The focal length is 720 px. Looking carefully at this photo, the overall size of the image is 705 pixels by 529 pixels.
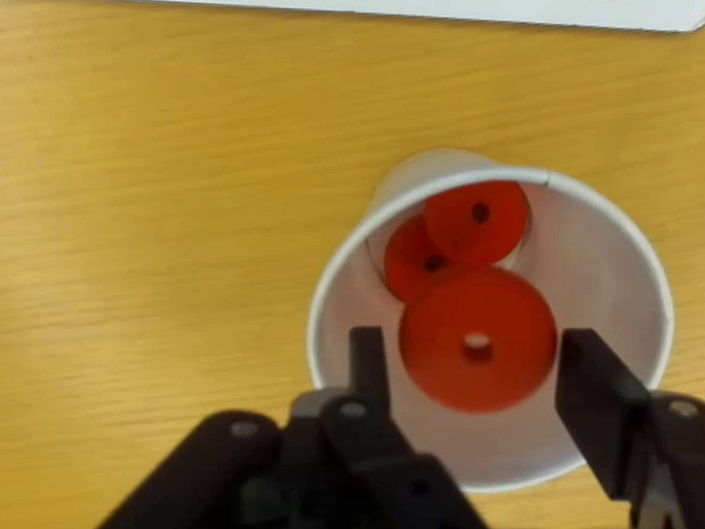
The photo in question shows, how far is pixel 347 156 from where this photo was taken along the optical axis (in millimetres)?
271

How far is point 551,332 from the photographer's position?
16.6 cm

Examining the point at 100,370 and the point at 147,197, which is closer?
the point at 147,197

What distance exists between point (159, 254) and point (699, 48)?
21.4 cm

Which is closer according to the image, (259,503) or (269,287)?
(259,503)

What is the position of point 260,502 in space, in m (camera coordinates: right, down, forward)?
(-0.014, 0.037, 0.112)

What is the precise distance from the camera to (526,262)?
26.2 cm

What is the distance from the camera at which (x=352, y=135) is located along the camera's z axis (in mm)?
269

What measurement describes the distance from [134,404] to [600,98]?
225mm

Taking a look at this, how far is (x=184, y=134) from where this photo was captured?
26.9 cm

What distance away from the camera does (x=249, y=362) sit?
11.88 inches

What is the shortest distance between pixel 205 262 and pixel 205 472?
0.188 metres

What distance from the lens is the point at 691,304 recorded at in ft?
0.952

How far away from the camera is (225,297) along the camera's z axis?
292mm

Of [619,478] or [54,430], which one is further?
[54,430]

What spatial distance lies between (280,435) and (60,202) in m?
0.195

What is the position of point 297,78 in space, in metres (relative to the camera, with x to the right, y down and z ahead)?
(-0.020, -0.067, 0.262)
